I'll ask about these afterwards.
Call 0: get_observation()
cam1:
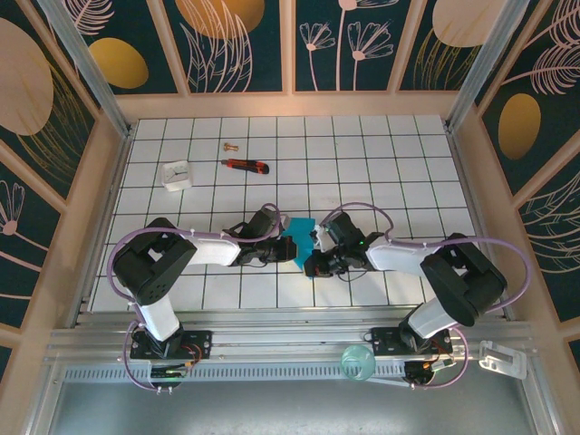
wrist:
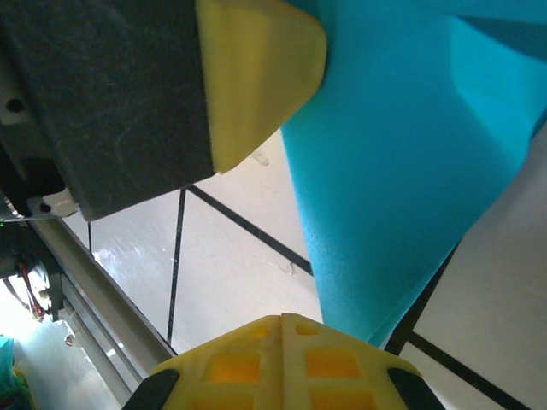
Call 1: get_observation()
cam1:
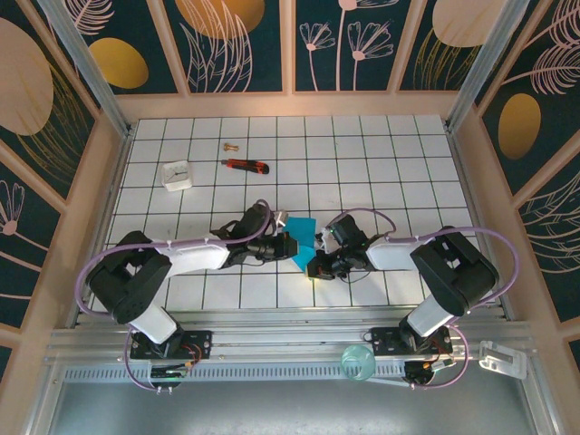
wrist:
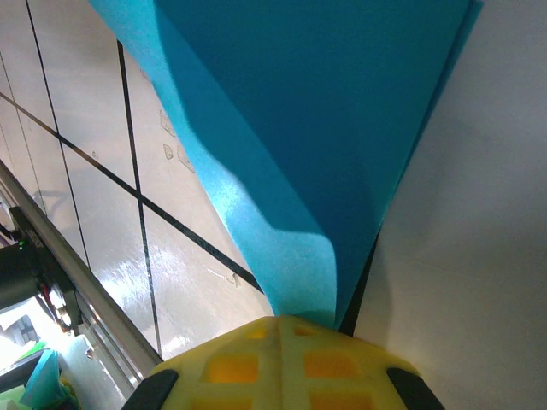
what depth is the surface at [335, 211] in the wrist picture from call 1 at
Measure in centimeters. The depth is 6.4 centimeters.
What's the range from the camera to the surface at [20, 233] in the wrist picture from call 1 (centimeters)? Estimated at 38.4 centimeters.
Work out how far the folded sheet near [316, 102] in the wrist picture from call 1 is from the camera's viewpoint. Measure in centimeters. 5.9 centimeters.
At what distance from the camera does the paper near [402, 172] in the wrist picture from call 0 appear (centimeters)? Close to 7.8 centimeters.
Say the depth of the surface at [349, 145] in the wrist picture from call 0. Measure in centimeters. It's 8.6 centimeters away.
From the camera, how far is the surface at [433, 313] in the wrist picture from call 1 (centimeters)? Maybe 6.0 centimeters.
